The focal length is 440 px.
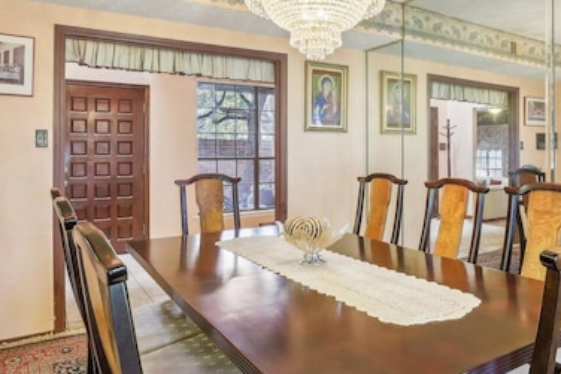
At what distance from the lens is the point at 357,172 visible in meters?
4.23

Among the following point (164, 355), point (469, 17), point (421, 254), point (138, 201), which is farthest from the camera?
point (138, 201)

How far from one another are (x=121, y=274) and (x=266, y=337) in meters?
0.52

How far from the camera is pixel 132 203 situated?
5526mm

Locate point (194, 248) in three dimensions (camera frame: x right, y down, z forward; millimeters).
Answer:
(-418, 298, 2334)

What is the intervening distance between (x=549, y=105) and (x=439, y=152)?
1.19 m

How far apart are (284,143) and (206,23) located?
1152 millimetres

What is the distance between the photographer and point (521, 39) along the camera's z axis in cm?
297

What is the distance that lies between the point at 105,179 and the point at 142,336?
3.81 metres

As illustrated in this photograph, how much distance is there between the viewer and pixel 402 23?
378 cm

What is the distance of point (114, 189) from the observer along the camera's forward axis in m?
5.44

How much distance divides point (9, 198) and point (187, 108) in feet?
9.22

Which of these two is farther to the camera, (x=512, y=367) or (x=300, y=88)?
(x=300, y=88)

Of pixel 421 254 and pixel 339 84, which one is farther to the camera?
pixel 339 84

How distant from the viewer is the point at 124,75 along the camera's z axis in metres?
5.25

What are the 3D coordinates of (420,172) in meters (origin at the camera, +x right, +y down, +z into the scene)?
(1.32, -0.14, 4.03)

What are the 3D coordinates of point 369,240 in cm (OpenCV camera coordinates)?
(49, 29, 240)

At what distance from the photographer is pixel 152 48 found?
3.36 metres

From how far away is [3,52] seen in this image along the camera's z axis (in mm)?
2885

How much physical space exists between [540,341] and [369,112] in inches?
140

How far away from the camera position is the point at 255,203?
6.41 m

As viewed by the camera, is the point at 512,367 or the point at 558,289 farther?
the point at 512,367

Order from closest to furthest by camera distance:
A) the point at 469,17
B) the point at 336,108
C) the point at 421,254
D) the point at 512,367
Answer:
the point at 512,367 → the point at 421,254 → the point at 469,17 → the point at 336,108
